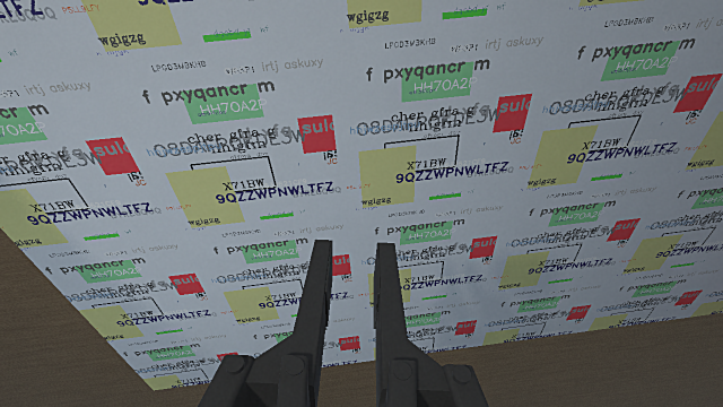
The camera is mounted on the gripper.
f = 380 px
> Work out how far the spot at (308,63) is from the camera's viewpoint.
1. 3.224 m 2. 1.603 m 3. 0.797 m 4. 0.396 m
4
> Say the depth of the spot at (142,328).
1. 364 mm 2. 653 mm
2
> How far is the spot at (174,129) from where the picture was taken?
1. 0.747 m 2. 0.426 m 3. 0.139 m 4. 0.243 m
2
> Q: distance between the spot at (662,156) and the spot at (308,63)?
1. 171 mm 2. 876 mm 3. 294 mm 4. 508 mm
4
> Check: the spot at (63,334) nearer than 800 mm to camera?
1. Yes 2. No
2
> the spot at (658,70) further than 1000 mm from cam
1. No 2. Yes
1
